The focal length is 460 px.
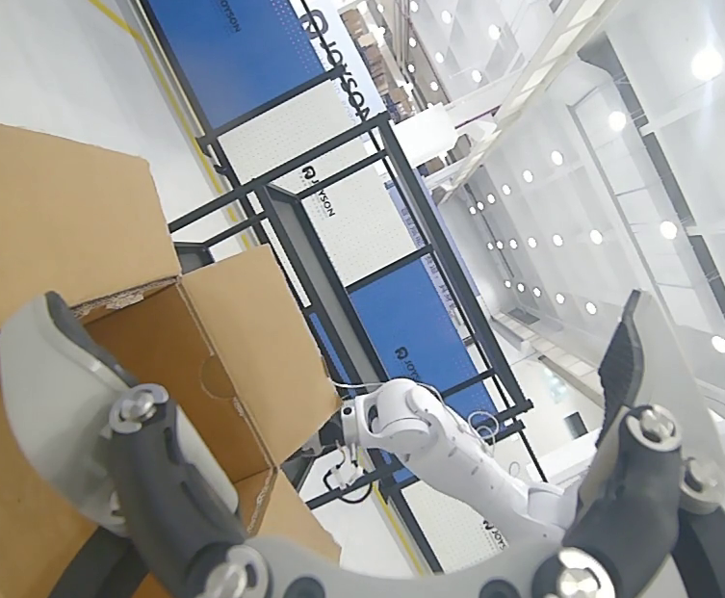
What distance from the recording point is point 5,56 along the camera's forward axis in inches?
65.54

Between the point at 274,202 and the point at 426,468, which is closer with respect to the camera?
the point at 426,468

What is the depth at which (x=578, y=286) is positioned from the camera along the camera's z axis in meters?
7.213

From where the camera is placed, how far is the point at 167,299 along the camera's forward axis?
18.97 inches

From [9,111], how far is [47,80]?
37.6cm

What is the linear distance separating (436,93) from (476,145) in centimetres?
99.0

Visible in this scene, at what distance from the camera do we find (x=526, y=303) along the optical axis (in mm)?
7488

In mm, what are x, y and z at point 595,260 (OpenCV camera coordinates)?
(3653, -597, 6902)

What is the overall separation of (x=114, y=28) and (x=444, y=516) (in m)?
3.818

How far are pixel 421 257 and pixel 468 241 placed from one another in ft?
14.590

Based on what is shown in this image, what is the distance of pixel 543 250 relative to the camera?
7.258 metres

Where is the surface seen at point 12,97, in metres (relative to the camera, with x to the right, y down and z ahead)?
(-1.216, -0.696, 1.610)

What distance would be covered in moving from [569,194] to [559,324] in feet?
6.953

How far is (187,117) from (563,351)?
6.032 meters

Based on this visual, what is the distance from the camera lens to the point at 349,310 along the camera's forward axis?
1433 millimetres

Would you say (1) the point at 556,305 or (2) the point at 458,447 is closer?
(2) the point at 458,447

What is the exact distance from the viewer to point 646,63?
523.3cm

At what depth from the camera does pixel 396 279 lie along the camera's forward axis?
323.9cm

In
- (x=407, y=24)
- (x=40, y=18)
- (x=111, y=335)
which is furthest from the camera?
(x=407, y=24)

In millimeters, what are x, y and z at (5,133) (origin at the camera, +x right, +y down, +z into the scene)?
(-217, -100, 283)

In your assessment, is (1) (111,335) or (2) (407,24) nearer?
(1) (111,335)

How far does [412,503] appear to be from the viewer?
3334 mm

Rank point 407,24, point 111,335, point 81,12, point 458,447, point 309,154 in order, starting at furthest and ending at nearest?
point 407,24 → point 81,12 → point 309,154 → point 458,447 → point 111,335
